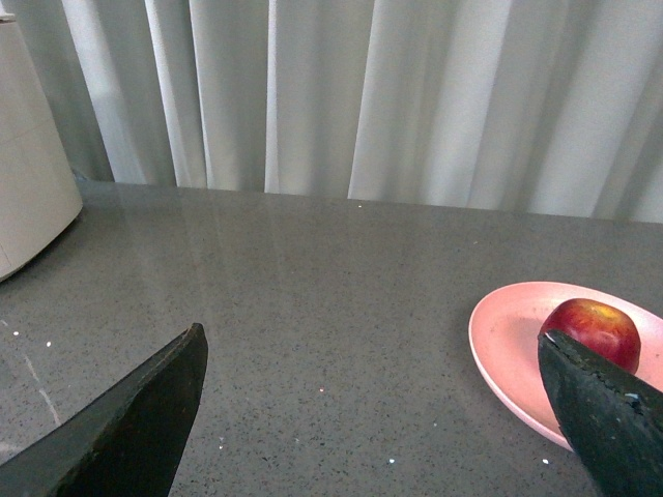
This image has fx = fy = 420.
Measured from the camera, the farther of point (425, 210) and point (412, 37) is point (425, 210).
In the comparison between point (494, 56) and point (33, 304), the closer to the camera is point (33, 304).
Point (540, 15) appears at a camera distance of 55.6 cm.
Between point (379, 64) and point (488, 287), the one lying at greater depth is point (379, 64).
